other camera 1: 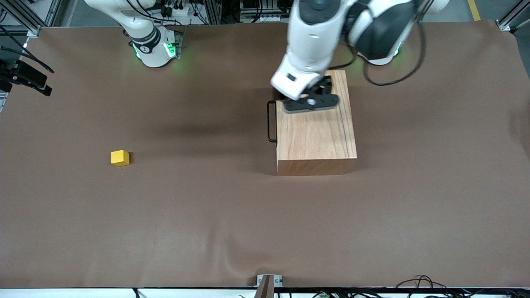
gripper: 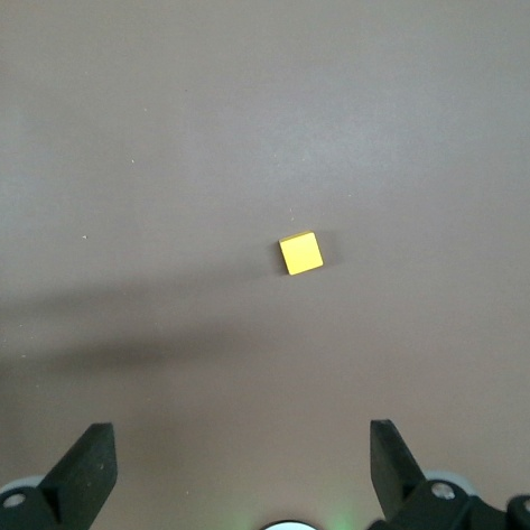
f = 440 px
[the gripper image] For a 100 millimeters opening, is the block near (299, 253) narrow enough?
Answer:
Yes
